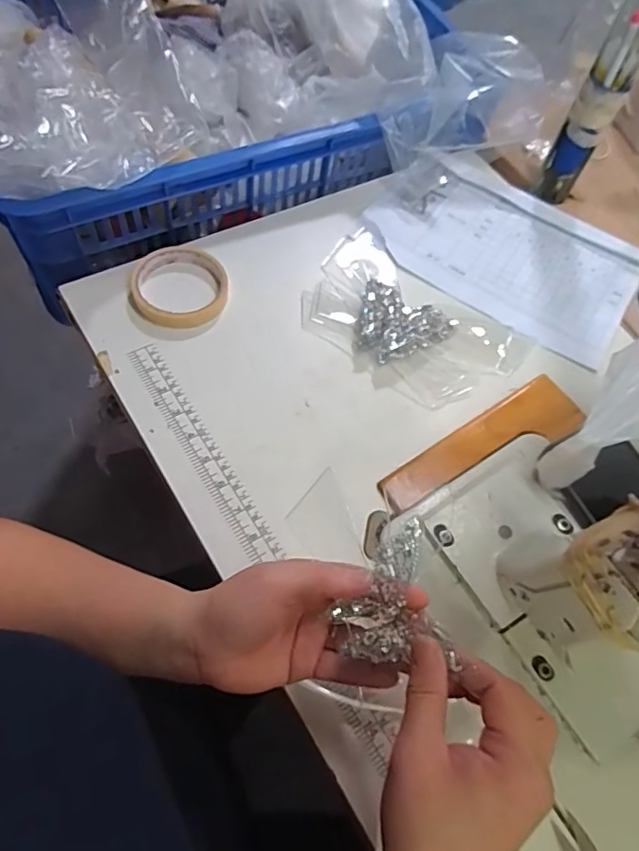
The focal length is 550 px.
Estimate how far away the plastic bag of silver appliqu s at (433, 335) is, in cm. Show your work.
Edge pixels: (333, 248), (512, 373)
Physical size: about 21.2 cm
Apparent size = sqrt((512 - 333)^2 + (373 - 248)^2) = 218 px
Distance from the camera = focal length * physical size / apparent size = 550 * 21.2 / 218 = 53.5 cm
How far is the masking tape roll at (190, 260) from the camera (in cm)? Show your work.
Edge pixels: (128, 288), (229, 288)
Physical size: about 9.6 cm
Apparent size = 229 - 128 = 101 px
Distance from the camera = focal length * physical size / apparent size = 550 * 9.6 / 101 = 52.3 cm
